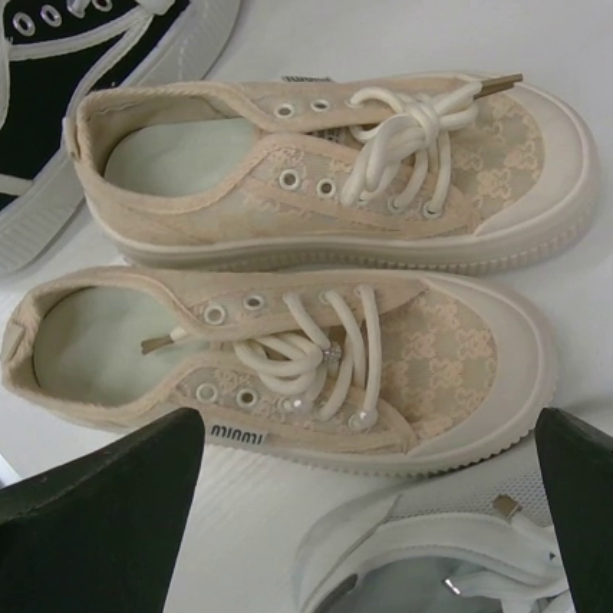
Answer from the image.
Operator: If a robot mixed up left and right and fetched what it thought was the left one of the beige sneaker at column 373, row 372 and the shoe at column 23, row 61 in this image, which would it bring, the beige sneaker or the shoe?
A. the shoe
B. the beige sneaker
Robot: B
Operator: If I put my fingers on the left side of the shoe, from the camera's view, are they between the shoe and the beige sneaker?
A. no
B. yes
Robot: A
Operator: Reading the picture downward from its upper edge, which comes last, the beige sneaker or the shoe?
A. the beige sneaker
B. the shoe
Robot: A
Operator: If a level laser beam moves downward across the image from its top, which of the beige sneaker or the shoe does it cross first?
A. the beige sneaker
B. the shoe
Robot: B
